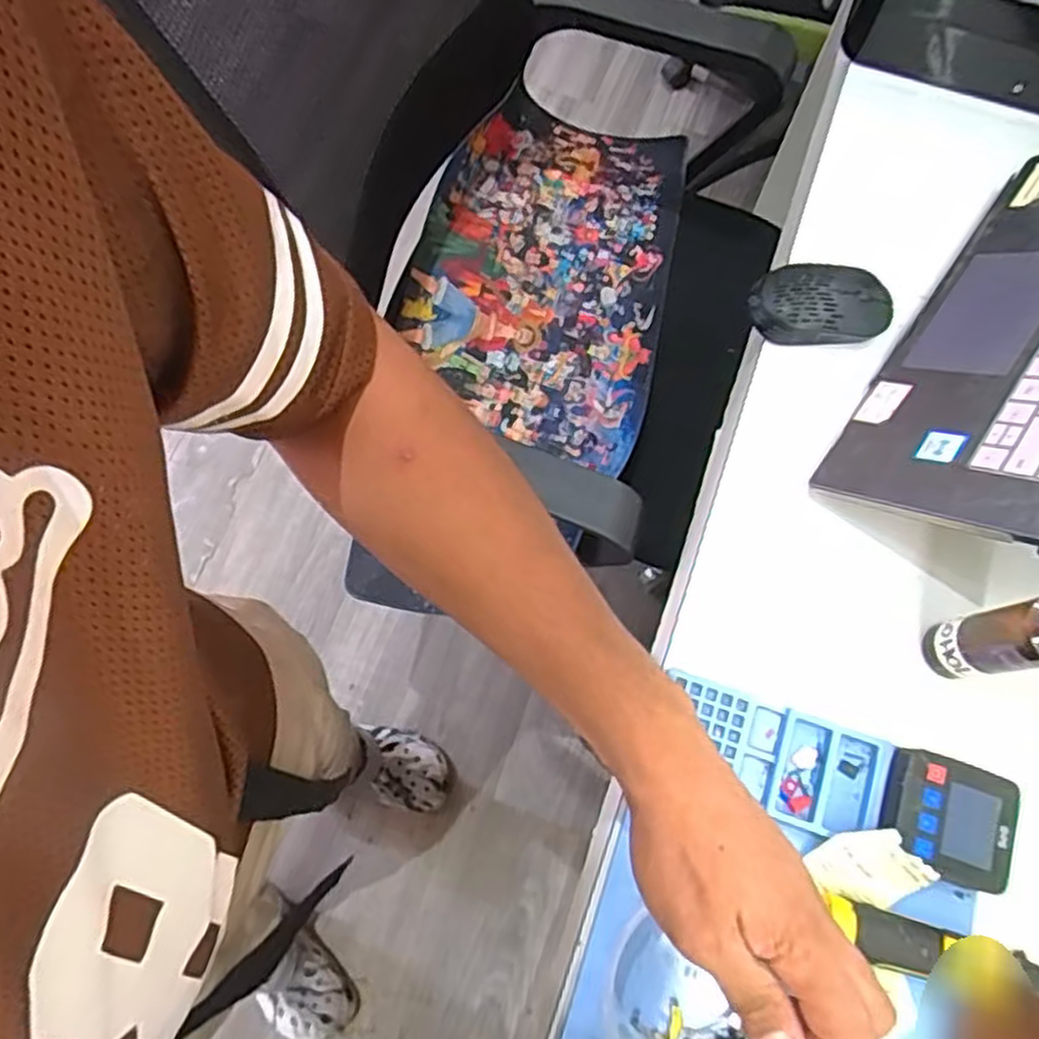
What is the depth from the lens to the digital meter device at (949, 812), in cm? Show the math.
Opposite edges: (881, 804), (1014, 837)
Real size parallel to the image plane ≈ 8.4 cm
Size in the image = √((1014 - 881)² + (837 - 804)²) = 137 px
Focal length ≈ 760 px
Depth = focal length · real size / size in the image = 760 · 8.4 / 137 = 46.6 cm
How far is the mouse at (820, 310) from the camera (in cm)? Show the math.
Opposite edges: (747, 305), (892, 305)
Real size parallel to the image plane ≈ 11.1 cm
Size in the image = 892 - 747 = 145 px
Depth = focal length · real size / size in the image = 760 · 11.1 / 145 = 58.2 cm
